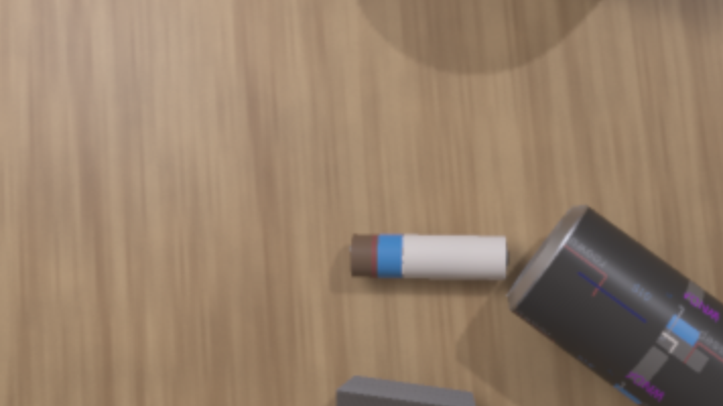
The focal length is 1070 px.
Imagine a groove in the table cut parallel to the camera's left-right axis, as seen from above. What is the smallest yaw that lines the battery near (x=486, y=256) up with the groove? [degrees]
2 deg
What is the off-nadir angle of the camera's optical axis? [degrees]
7 deg
